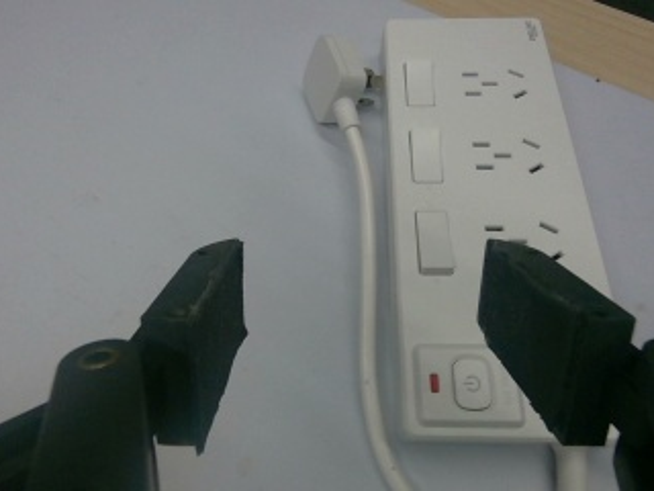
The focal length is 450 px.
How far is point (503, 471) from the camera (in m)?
0.172
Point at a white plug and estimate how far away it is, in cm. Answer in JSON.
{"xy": [336, 76], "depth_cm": 21.9}
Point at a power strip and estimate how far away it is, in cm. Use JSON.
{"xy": [483, 168], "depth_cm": 20.4}
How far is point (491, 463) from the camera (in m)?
0.173
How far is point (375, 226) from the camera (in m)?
0.200
